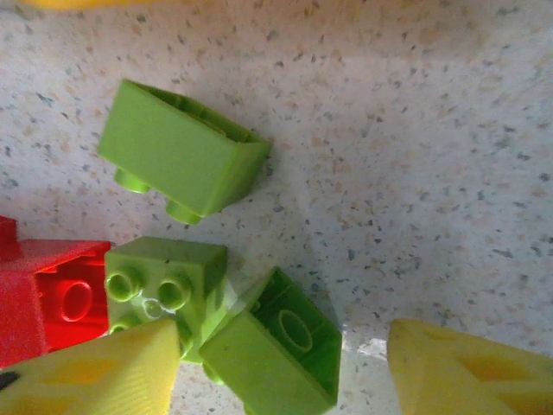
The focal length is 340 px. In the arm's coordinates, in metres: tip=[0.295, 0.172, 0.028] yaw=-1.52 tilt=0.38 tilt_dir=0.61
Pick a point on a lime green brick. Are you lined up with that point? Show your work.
Lime green brick: pixel (275, 354)
Spot straight below the gripper: (282, 336)
Error right in the image ≈ 0.003 m
Error up in the image ≈ 0.009 m (measured parallel to the ground, though from here the point appears below the landing spot)
Image right, in the arm's axes = (cos(yaw), sin(yaw)) = (cos(-1.52), sin(-1.52)) = (0.051, -0.999)
Image up, in the arm's axes = (-sin(yaw), cos(yaw)) = (0.999, 0.051)
Move = error right · image right + error up · image up = 0.003 · (0.051, -0.999) + 0.009 · (0.999, 0.051) = (0.009, -0.003) m
Goal = tip + move = (0.295, 0.172) + (0.009, -0.003) = (0.304, 0.169) m
Distance to move = √(0.009² + (-0.003)²) = 0.009 m
Lined up (within 0.02 m)? 0.009 < 0.02, so yes
